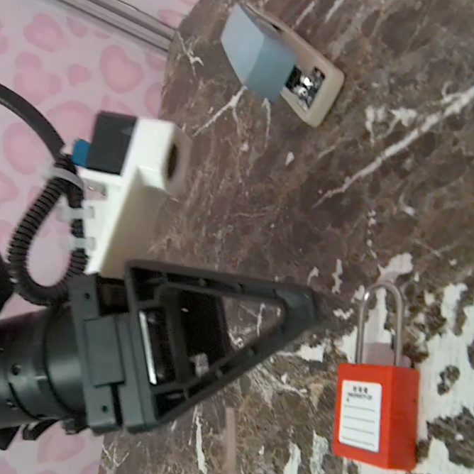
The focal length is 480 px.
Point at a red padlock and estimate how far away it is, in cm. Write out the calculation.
Location: (379, 391)
Edge pixels: (339, 373), (419, 377)
Span in pixels = √((419 - 339)² + (377 - 373)²) = 80 px
Real span ≈ 4.0 cm
Distance = focal length · real span / span in pixels = 480 · 4.0 / 80 = 24.0 cm
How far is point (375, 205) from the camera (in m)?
0.287
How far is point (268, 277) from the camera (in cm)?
37.3
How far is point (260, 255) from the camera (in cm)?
38.9
